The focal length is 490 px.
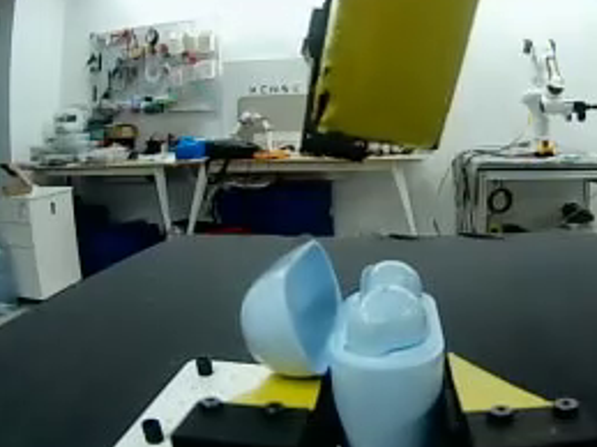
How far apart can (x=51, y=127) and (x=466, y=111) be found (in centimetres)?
316.0

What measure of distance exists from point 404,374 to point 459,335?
0.31 meters

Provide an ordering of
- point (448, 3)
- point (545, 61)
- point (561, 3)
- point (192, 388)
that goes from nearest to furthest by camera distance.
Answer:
point (448, 3)
point (192, 388)
point (545, 61)
point (561, 3)

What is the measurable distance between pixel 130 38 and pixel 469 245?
3444 millimetres

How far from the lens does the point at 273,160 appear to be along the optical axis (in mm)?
2688

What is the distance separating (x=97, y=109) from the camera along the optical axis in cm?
352.2

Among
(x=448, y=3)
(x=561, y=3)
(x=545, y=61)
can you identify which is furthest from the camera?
(x=561, y=3)

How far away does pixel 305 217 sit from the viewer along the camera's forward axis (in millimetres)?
2976

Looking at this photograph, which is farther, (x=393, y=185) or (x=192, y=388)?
(x=393, y=185)

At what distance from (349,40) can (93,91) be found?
3.96 meters

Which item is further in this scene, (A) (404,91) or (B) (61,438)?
(B) (61,438)

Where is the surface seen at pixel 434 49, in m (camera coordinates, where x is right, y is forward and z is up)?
(0.027, 0.090, 0.035)

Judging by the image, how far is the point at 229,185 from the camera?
3.01 metres

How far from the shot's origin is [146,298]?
49.7 centimetres

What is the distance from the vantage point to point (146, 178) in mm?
3384

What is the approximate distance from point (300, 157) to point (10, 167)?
1.74 meters

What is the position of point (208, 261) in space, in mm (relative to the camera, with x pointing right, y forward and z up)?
(-120, 636, -51)

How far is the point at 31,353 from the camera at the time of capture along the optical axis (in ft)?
1.18

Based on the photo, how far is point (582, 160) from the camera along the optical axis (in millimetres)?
2053

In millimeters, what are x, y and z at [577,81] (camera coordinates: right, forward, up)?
(1799, 2696, 918)

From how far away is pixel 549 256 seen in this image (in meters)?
0.56

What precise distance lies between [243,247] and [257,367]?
1.265 ft
